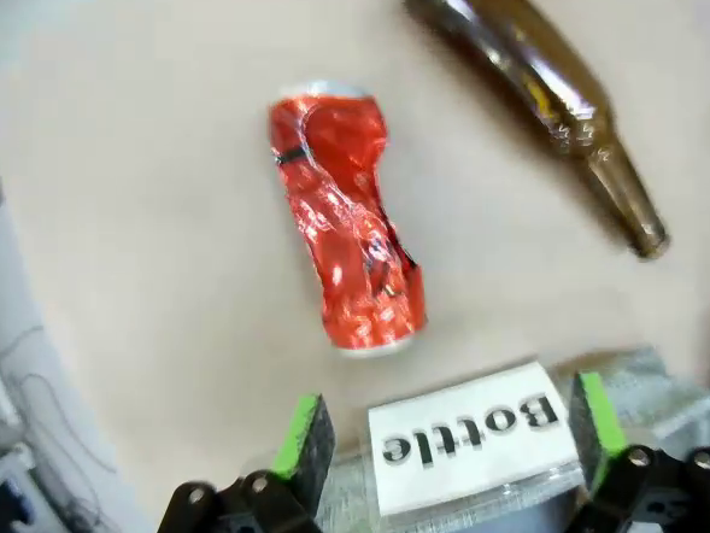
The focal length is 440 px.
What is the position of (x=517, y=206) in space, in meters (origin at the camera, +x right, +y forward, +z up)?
(0.092, 0.235, 0.034)

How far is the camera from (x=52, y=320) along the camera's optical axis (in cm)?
24.9

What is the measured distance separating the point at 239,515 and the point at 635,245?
9.06 inches

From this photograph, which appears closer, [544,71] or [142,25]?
[544,71]

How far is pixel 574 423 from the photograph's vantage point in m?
0.121

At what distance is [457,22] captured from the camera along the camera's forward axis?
178 millimetres

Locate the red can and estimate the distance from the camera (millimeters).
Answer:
(348, 241), 195 millimeters

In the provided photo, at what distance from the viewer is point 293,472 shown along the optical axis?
100 mm

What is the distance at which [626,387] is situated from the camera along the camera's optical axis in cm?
20.9

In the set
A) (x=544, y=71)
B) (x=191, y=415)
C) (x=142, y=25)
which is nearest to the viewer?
(x=544, y=71)

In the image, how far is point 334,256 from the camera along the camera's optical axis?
0.655 feet

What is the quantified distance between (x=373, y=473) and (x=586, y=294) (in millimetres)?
166

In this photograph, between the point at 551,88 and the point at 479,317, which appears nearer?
the point at 551,88

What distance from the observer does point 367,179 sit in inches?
7.81

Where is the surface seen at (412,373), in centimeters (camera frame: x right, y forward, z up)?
(3.4, 25.3, -6.3)

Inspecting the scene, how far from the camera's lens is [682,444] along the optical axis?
0.229m

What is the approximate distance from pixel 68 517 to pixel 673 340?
6.423 feet

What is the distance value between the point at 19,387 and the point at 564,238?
67.89 inches
